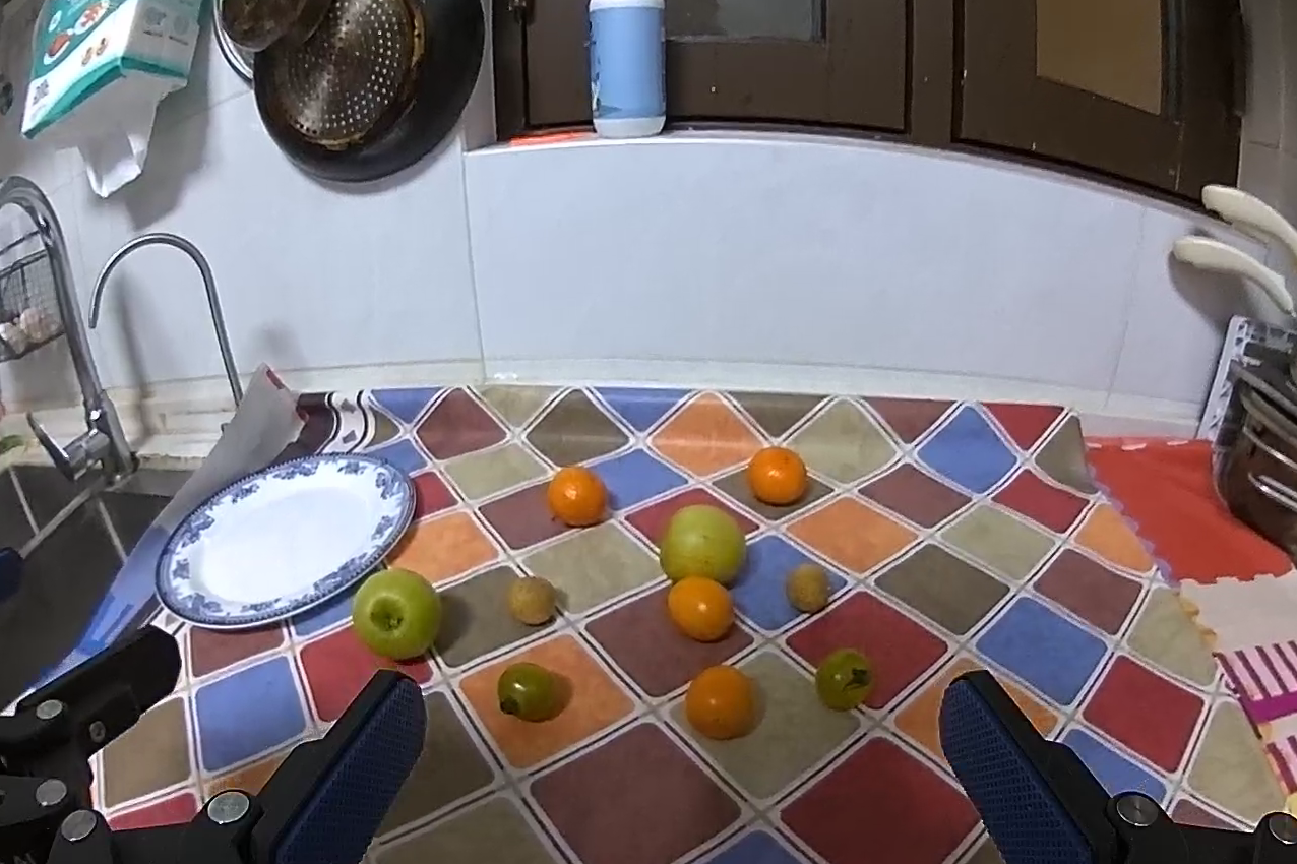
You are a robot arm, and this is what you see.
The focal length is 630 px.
Operator: After a horizontal flip of the picture, would the orange seen at (x=722, y=693) sit further to the left or right than the tap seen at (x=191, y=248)? Return JSON.
Robot: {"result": "left"}
Operator: If the photo were cut along a vertical line running between the orange seen at (x=722, y=693) and the tap, which piece would hold the orange seen at (x=722, y=693), the right or left one? Return JSON.
Robot: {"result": "right"}
